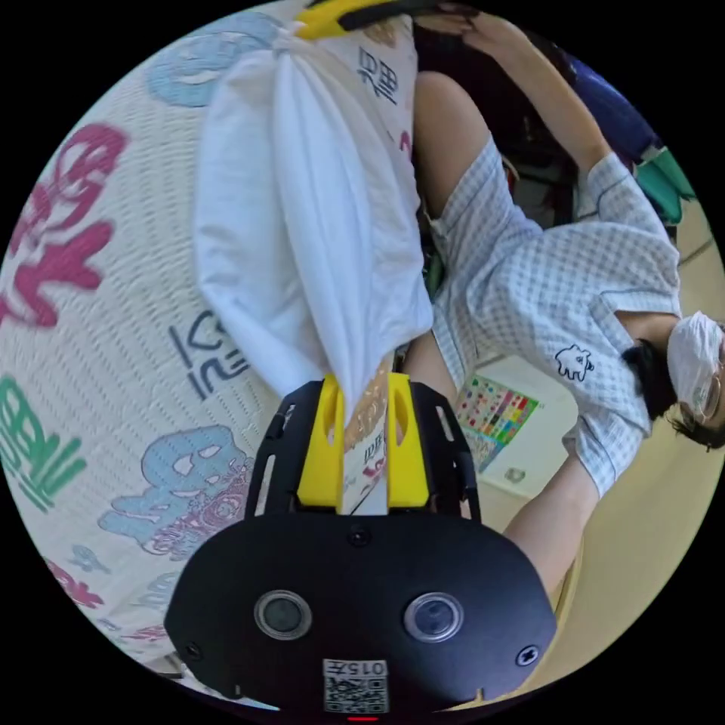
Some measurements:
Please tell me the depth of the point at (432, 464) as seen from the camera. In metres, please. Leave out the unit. 0.070
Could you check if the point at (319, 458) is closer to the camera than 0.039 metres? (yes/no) no
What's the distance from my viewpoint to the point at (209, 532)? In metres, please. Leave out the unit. 0.167
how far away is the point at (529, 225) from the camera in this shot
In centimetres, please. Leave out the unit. 33.2
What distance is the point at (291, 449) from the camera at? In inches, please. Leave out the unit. 3.0
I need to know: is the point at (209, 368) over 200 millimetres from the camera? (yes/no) no
